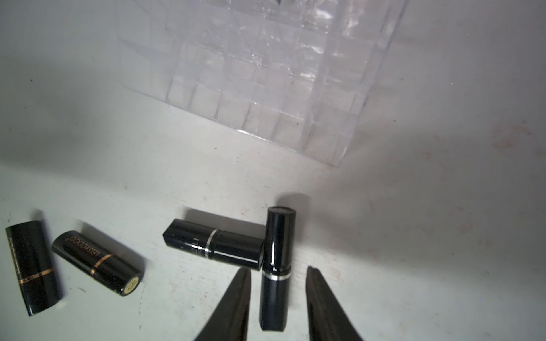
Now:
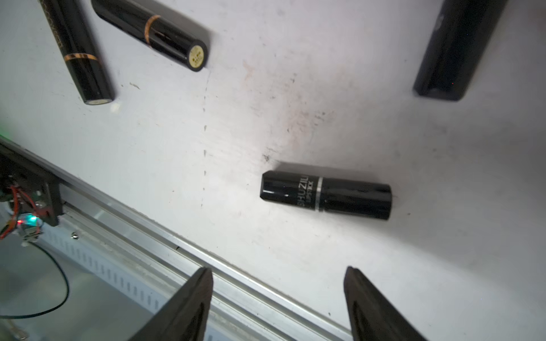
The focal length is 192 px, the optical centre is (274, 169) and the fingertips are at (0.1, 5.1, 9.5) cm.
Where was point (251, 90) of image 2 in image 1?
[176, 300]
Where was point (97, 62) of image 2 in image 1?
[51, 274]
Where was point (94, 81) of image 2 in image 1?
[43, 296]
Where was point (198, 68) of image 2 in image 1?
[131, 291]
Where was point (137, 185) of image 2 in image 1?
out of view
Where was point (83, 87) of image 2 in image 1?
[32, 303]
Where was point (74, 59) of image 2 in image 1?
[28, 282]
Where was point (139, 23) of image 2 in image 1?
[90, 262]
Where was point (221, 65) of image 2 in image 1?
[153, 281]
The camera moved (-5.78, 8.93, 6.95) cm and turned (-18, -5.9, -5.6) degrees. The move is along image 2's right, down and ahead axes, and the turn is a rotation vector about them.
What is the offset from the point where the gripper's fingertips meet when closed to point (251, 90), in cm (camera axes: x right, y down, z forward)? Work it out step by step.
Same point in image 1: (176, 300)
Lens distortion: small, but non-square pixels can throw off triangulation
Estimated depth ≈ 12.6 cm
Right of the camera ≈ -1.5 cm
Down from the camera ≈ -4.9 cm
From the fingertips = (right, down, depth) − fingertips = (-1.5, -4.9, 12.6) − (0.1, 5.1, 9.5) = (-1.6, -10.0, 3.1) cm
Between the fingers? no
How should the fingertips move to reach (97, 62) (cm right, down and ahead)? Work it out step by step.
Same point in image 1: (51, 274)
Lens distortion: small, but non-square pixels can throw off triangulation
Estimated depth ≈ 15.0 cm
Right of the camera ≈ -13.9 cm
Down from the camera ≈ -7.8 cm
From the fingertips = (right, down, depth) − fingertips = (-13.9, -7.8, 15.0) − (0.1, 5.1, 9.5) = (-14.0, -12.9, 5.5) cm
Between the fingers? no
